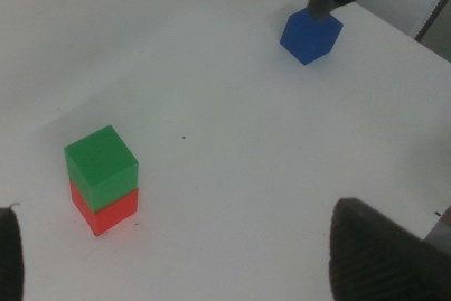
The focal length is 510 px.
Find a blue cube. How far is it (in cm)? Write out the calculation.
Position in the image: (309, 37)
Edge pixels: (286, 24), (331, 47)
Size in pixels = sqrt((331 - 286)**2 + (47 - 24)**2) = 51 px
True size ~ 6.5 cm
Distance = focal length * true size / size in pixels = 510 * 6.5 / 51 = 65.0 cm
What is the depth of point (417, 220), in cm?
54.2
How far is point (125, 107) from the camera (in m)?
0.62
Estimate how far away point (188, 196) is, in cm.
55.0
